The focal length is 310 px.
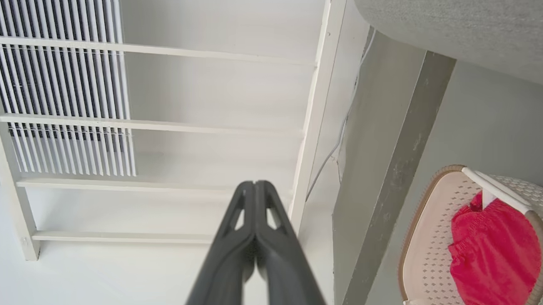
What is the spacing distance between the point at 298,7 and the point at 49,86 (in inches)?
28.84

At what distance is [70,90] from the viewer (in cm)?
75.9

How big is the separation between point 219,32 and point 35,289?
3.243ft

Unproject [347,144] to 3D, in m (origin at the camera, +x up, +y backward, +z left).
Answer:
(0.027, -1.042, -0.250)

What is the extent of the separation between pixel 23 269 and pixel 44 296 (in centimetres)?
11.3

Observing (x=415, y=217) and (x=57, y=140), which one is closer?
(x=415, y=217)

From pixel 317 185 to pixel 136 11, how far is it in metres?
0.829

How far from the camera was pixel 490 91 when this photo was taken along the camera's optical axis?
0.591m

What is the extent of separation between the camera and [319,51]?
78.8 centimetres

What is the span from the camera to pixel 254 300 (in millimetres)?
952

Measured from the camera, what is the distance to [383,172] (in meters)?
0.802

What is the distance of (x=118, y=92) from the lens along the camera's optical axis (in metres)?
0.778

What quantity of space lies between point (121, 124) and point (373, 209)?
27.91 inches

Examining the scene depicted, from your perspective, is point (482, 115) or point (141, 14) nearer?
point (482, 115)

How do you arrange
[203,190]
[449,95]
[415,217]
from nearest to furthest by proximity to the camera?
[415,217] < [449,95] < [203,190]

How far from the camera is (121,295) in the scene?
36.02 inches

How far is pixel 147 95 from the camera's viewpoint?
0.993 meters

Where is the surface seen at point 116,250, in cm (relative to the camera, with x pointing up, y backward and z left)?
(-32.4, -96.0, 51.2)

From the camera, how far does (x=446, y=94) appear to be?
0.702 metres

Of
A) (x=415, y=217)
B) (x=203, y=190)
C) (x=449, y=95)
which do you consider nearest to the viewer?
(x=415, y=217)

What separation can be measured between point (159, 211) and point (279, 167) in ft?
1.517

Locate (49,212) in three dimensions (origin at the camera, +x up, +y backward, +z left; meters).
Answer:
(-0.200, -0.945, 0.737)

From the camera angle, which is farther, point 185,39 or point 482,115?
point 185,39
